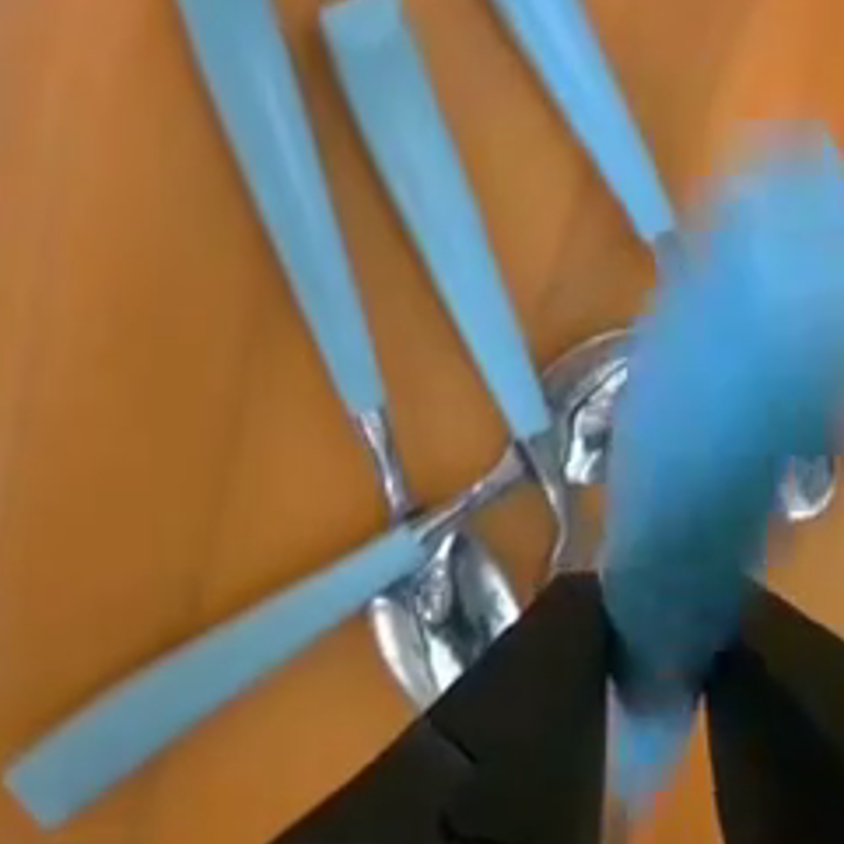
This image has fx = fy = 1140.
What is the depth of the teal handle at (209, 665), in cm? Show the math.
Real span ~ 8.9 cm
Endpoints: (22, 801), (406, 525)
Span in pixels = sqrt((406 - 22)**2 + (801 - 525)**2) = 473 px
Depth = focal length * real span / span in pixels = 1140 * 8.9 / 473 = 21.5 cm
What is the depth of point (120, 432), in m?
0.210
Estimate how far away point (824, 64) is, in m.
0.238
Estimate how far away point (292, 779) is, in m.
0.234
